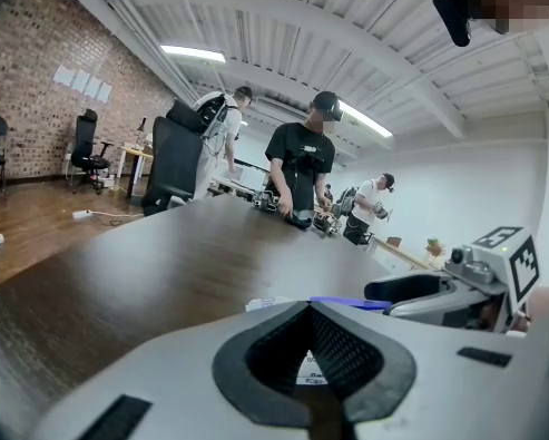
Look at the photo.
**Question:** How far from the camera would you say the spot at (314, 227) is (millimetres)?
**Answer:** ~958 millimetres.

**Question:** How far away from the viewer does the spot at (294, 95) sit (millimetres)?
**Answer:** ~2789 millimetres.

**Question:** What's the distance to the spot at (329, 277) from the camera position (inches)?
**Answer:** ~14.5 inches.

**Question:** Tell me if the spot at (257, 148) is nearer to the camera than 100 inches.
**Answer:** Nope.

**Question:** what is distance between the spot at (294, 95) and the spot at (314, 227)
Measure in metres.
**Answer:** ~3.064 metres.

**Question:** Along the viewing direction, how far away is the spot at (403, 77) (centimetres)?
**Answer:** ~122.7 centimetres.

